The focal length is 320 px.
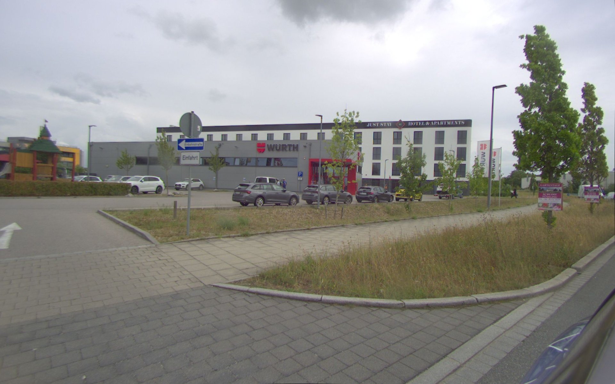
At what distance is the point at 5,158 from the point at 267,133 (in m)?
51.7

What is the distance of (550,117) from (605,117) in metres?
11.8

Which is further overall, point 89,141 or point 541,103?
point 89,141

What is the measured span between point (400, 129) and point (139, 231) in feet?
209

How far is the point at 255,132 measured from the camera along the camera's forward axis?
7542 cm

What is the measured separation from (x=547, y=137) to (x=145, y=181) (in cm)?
2983

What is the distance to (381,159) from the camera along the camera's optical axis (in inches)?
2626

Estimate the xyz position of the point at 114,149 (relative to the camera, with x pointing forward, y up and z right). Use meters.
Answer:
(49.98, 5.84, -29.72)

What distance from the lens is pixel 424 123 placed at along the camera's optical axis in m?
64.1

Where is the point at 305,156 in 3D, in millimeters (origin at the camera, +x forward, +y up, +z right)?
(40614, 3957, 253)

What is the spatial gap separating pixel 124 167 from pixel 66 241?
48574 mm

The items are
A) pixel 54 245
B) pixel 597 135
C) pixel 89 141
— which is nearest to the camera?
pixel 54 245

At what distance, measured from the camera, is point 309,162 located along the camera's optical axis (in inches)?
1566

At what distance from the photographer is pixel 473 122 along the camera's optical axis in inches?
2425

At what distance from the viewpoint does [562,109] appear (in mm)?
10448

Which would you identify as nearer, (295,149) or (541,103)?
(541,103)

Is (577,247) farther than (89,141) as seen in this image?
No

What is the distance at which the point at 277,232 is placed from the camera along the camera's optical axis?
330 inches

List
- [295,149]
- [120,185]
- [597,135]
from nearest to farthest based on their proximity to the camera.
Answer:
[597,135] < [120,185] < [295,149]

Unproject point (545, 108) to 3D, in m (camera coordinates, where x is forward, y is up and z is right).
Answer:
(9.98, 2.42, 7.60)

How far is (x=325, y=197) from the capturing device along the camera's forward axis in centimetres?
2256

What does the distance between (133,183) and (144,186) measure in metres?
1.33

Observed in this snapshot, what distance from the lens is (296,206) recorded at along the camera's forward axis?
2041cm
